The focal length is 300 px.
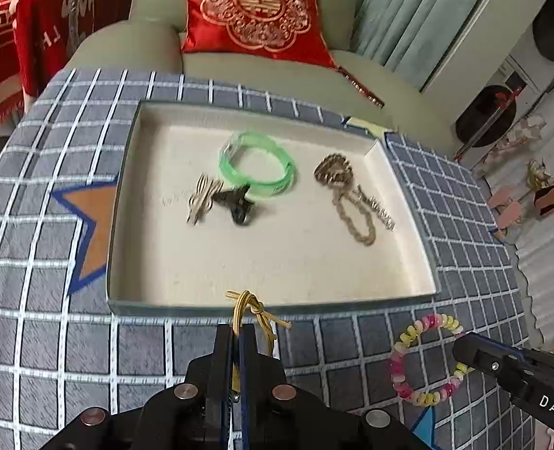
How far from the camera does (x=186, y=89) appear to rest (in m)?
0.35

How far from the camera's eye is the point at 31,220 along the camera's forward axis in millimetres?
191

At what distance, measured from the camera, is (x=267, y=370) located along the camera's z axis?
8.7cm

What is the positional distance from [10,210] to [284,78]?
60.7 cm

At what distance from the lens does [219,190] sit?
266 millimetres

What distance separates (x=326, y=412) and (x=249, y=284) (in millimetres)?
165

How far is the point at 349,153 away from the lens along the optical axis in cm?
37.6

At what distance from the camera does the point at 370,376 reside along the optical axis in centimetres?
22.4

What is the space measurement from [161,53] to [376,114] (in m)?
0.50

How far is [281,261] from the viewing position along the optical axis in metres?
0.25

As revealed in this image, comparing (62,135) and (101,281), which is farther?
(62,135)

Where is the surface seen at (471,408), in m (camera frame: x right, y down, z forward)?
(0.235, 0.198, 0.242)

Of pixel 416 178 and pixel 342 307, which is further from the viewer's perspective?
pixel 416 178

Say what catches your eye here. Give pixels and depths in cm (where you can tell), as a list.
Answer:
- brown chain bracelet (355, 216)
- yellow hair tie (254, 305)
- red embroidered cushion (253, 7): 63.2 cm
- green bangle (258, 162)
- dark clip (238, 205): 24.8 cm
- white appliance (543, 47)

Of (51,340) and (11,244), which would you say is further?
(11,244)

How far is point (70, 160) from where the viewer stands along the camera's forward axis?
0.23 meters

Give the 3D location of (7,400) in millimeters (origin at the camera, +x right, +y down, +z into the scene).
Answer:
(-184, 119, 114)

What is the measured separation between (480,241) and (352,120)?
283mm
